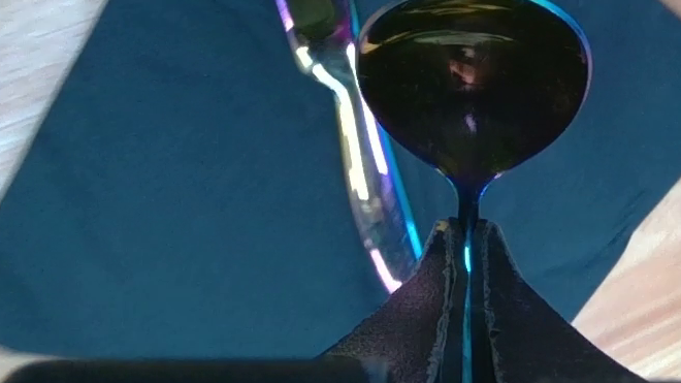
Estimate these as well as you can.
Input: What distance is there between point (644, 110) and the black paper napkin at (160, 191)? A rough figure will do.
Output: About 0.16 metres.
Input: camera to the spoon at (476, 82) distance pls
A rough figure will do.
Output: Roughly 0.13 metres.
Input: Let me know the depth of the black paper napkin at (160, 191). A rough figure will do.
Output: Approximately 0.21 metres.
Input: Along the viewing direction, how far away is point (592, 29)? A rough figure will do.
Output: About 0.21 metres from the camera.
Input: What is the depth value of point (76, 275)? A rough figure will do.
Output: Somewhere near 0.22 metres.
